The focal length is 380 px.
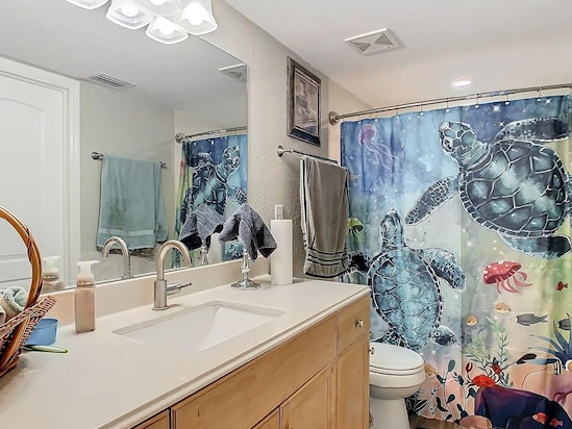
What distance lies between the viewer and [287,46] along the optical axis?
84.3 inches

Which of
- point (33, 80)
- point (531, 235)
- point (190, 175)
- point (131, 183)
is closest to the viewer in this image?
point (33, 80)

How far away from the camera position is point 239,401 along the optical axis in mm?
877

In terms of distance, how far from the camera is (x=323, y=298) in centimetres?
147

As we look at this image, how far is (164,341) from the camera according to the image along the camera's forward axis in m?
1.19

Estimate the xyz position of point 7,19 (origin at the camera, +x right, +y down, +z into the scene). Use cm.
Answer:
(-74, -52, 100)

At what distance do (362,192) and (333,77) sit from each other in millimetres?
812

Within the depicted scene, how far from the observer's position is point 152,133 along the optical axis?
4.61ft

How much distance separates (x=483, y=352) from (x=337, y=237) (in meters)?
1.04

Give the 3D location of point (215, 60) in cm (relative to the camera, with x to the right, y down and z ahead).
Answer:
(-31, -68, 169)

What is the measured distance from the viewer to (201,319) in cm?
135

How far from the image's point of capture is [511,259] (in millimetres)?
2126

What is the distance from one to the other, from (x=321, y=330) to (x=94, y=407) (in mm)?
793

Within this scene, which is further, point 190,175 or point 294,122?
point 294,122

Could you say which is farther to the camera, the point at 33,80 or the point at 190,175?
the point at 190,175

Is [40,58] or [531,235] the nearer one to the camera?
[40,58]

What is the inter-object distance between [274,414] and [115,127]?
1015mm

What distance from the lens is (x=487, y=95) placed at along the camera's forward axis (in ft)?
6.90

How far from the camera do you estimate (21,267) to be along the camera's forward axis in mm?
996

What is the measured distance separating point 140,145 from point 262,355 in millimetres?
859

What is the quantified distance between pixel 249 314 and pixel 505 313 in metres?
1.57

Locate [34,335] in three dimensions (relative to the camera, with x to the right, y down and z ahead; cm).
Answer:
(-58, 28, 87)

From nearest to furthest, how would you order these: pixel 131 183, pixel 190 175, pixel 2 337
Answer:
pixel 2 337, pixel 131 183, pixel 190 175
